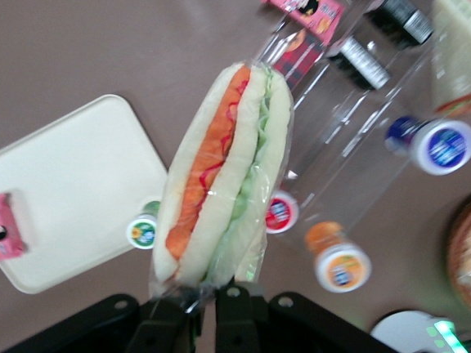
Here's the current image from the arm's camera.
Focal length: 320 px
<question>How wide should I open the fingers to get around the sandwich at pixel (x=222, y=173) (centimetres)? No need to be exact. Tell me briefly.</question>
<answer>For the sandwich at pixel (x=222, y=173), the width is 5 centimetres.</answer>
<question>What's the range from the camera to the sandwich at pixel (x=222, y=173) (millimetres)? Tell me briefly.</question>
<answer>The sandwich at pixel (x=222, y=173) appears at a camera distance of 140 millimetres.</answer>
